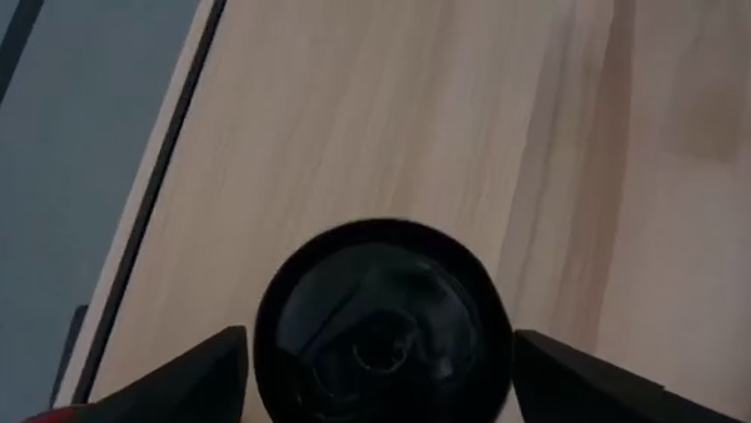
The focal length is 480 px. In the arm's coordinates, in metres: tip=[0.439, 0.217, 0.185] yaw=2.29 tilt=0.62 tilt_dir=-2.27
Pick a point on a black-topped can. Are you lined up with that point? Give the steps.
Black-topped can: pixel (382, 358)
Spot straight below the gripper: (393, 355)
Error right in the picture ≈ -0.001 m
Error up in the picture ≈ -0.002 m
Picture right, in the arm's axes = (cos(yaw), sin(yaw)) = (cos(2.29), sin(2.29)) = (-0.659, 0.752)
Picture up, in the arm's axes = (-sin(yaw), cos(yaw)) = (-0.752, -0.659)
Move = error right × picture right + error up × picture up = -0.001 × (-0.659, 0.752) + (-0.002) × (-0.752, -0.659) = (0.002, 0.001) m
Goal = tip + move = (0.439, 0.217) + (0.002, 0.001) = (0.441, 0.218) m
Distance to move = √(0.002² + 0.001²) = 0.002 m
Lined up (within 0.02 m)? 0.002 < 0.02, so yes
